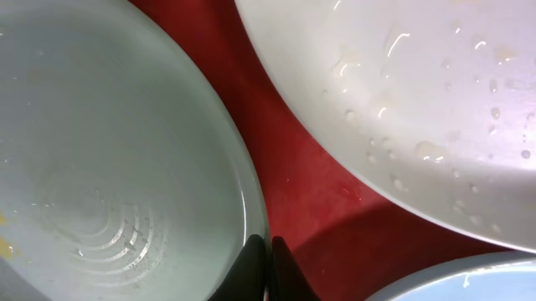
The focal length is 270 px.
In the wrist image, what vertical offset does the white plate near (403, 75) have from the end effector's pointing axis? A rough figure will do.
up 2 inches
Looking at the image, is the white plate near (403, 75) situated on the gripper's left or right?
right
